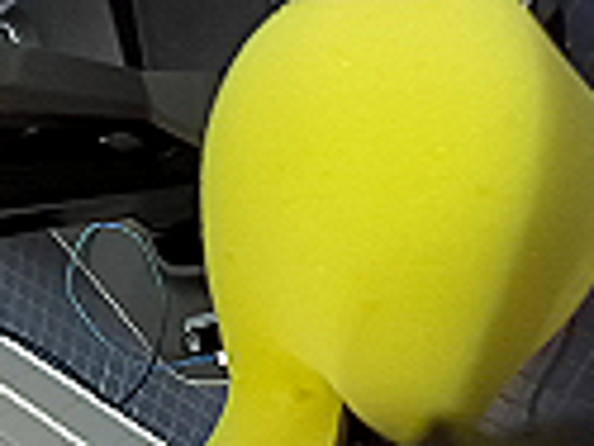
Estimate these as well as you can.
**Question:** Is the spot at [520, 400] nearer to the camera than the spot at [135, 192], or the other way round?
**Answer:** the spot at [135, 192]

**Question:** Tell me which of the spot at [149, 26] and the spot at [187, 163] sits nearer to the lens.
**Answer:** the spot at [187, 163]

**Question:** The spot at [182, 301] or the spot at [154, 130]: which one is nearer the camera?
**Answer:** the spot at [154, 130]

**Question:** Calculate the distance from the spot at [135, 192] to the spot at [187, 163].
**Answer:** around 4.7 cm

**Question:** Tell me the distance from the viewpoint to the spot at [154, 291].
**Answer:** around 49.6 cm

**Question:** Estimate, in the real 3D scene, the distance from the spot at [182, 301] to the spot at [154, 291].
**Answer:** around 4.3 cm

